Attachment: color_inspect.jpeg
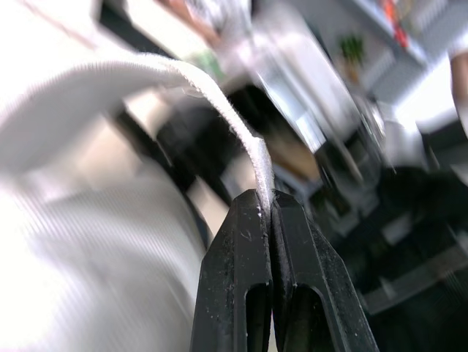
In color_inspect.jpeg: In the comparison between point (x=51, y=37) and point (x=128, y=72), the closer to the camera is point (x=128, y=72).
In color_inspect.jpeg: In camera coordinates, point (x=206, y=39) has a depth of 77.1 cm.
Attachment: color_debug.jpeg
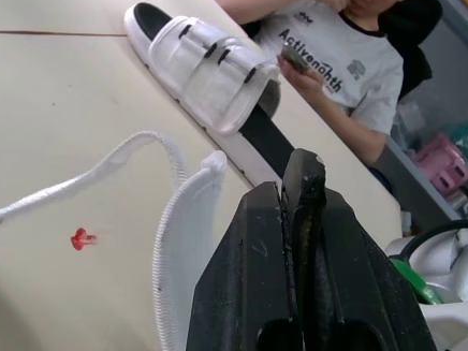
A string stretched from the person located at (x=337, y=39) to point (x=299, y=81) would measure 21.9 cm.
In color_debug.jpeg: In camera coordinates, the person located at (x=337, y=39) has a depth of 105.9 cm.
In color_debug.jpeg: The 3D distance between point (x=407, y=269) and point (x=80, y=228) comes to 15.9 cm.
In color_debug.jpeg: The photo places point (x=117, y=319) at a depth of 19.3 cm.
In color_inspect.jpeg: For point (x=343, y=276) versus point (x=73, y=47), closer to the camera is point (x=343, y=276).
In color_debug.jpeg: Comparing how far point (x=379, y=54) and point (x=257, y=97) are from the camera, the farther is point (x=379, y=54).
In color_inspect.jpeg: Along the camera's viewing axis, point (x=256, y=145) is 8.2 cm out.
